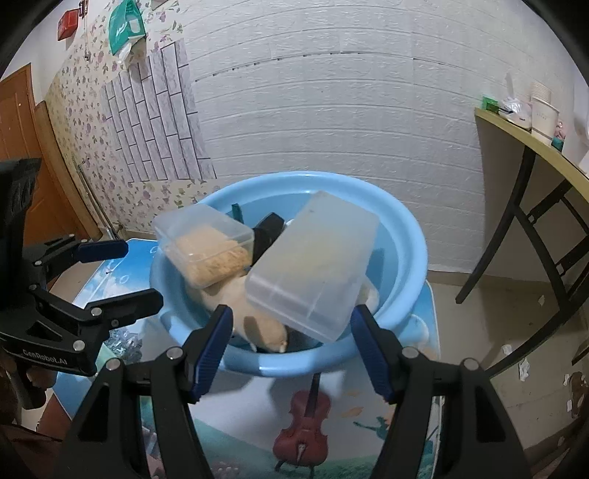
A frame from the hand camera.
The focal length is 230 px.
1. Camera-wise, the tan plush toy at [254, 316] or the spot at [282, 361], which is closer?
spot at [282, 361]
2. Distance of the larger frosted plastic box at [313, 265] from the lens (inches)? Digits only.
5
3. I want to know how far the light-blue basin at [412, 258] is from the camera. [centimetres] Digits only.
16
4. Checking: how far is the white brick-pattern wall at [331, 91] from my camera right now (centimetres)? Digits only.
51
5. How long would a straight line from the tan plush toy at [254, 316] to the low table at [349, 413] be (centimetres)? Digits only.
12
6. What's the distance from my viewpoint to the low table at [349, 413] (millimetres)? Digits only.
150
